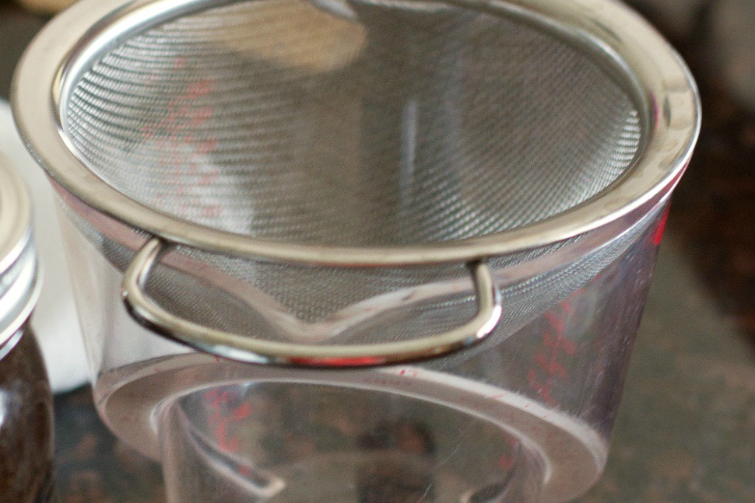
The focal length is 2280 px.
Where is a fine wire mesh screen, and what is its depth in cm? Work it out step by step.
Position in the image: (352, 121)
Opposite edges: (64, 112), (639, 126)
Span in pixels = √((639 - 64)² + (126 - 112)²) = 575 px
True span ≈ 15.0 cm
Depth = focal length × true span / span in pixels = 2280 × 15.0 / 575 = 59.5 cm
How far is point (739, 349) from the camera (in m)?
0.636
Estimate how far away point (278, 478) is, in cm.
58.8
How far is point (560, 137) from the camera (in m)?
0.576
